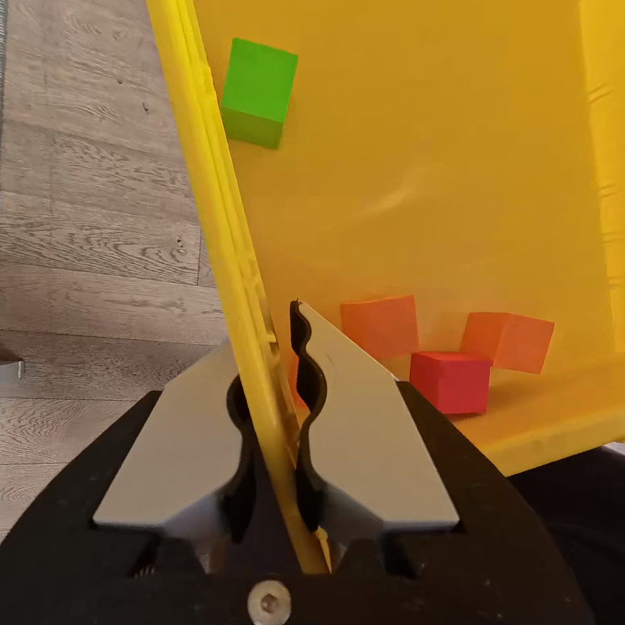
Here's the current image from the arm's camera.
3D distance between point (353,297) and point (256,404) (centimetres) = 10.6
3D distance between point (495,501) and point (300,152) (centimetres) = 15.9
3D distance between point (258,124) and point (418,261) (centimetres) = 9.7
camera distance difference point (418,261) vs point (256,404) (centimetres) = 10.8
